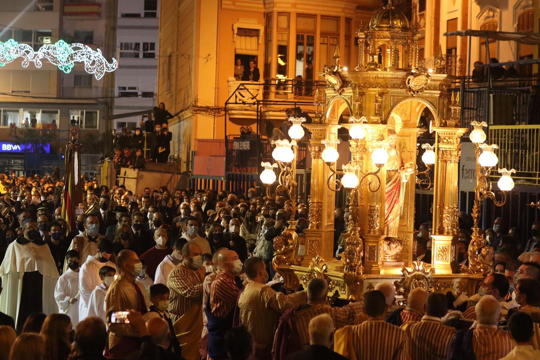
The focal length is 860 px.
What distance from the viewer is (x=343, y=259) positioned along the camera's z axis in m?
10.9

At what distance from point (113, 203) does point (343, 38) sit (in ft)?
47.6

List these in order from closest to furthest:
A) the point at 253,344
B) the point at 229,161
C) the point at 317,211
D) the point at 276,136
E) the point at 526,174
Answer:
1. the point at 253,344
2. the point at 317,211
3. the point at 526,174
4. the point at 276,136
5. the point at 229,161

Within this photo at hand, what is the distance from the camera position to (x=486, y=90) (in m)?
19.5

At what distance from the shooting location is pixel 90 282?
10.8 m

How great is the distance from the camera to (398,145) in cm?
1188

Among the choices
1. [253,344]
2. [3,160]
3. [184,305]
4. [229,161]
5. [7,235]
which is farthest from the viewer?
[3,160]

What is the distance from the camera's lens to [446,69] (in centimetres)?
1287

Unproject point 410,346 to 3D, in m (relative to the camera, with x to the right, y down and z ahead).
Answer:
(1.19, 1.41, 7.27)

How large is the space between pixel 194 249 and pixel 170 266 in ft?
5.43

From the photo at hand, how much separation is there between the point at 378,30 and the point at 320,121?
1.46 m

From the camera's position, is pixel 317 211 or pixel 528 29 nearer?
pixel 317 211

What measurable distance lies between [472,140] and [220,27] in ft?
74.1

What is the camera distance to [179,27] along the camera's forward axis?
37.3 meters

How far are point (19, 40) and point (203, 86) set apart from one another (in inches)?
1248

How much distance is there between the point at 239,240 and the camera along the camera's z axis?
14750 mm

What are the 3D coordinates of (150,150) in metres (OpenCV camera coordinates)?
(-4.32, -1.07, 31.06)

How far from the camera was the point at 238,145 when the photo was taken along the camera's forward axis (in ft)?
85.2

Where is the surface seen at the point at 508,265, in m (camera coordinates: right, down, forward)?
(2.85, 1.02, 10.25)

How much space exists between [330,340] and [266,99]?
25.8 metres

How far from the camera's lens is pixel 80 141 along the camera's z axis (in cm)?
5812

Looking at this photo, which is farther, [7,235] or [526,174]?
[526,174]

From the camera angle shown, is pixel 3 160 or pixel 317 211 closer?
pixel 317 211
